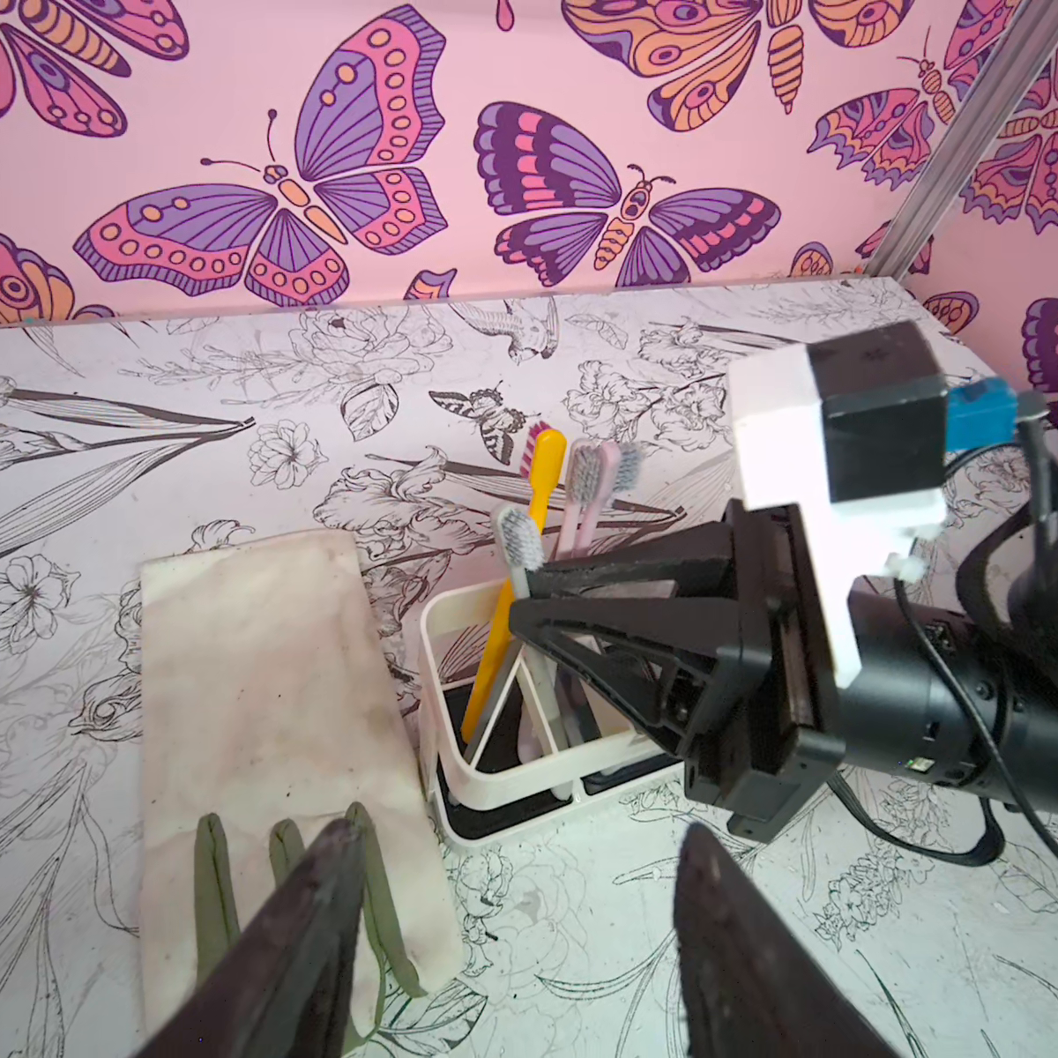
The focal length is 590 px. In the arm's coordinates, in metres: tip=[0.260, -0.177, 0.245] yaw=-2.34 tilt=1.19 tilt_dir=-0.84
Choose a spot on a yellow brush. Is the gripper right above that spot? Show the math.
Yellow brush: pixel (546, 475)
Going straight down, the gripper lands at: (441, 990)
Error right in the picture: about 0.018 m
Error up in the picture: about 0.135 m
Picture right, in the arm's axes = (cos(yaw), sin(yaw)) = (cos(-2.34), sin(-2.34)) = (-0.696, -0.718)
Picture up, in the arm's axes = (-sin(yaw), cos(yaw)) = (0.718, -0.696)
Move = error right * picture right + error up * picture up = 0.018 * (-0.696, -0.718) + 0.135 * (0.718, -0.696) = (0.084, -0.107) m
Target = tip + move = (0.260, -0.177) + (0.084, -0.107) = (0.344, -0.284) m
Distance to move = sqrt(0.084^2 + (-0.107)^2) = 0.136 m
Lined up (within 0.02 m)? 0.136 >= 0.02, so no
